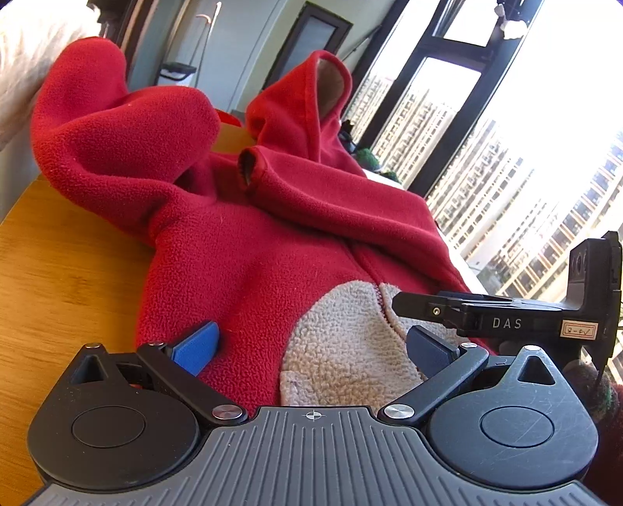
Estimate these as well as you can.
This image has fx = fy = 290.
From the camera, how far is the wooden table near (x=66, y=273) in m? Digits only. 0.13
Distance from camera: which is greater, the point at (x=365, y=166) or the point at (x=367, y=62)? point at (x=367, y=62)
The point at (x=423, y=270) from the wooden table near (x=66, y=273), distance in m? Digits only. 0.29
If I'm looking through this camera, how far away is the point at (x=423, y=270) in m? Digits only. 0.27
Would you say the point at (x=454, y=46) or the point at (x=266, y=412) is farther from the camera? point at (x=454, y=46)
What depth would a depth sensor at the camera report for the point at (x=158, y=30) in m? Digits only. 1.41
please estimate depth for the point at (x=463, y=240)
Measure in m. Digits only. 1.23
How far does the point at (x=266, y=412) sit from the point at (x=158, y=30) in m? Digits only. 2.43
